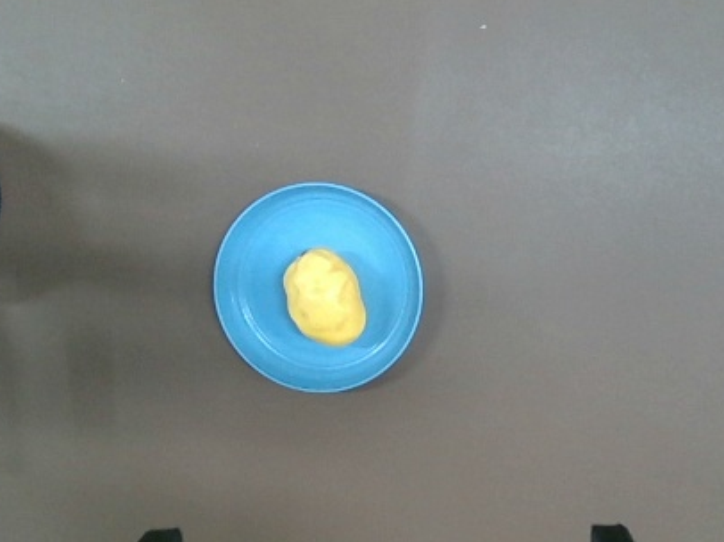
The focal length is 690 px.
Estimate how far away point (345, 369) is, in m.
0.666
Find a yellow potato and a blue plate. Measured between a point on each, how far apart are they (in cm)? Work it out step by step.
Yellow potato: pixel (320, 284), depth ≈ 61.1 cm
Blue plate: pixel (296, 218), depth ≈ 64.9 cm
Offset in the image plane ≈ 6.8 cm
Depth offset = 64.9 − 61.1 = 3.8 cm
Straight-line distance = √(offset in the image plane² + depth offset²) = √(6.8² + 3.8²) = 7.8 cm
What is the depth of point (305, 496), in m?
0.700
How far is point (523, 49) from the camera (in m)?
0.626
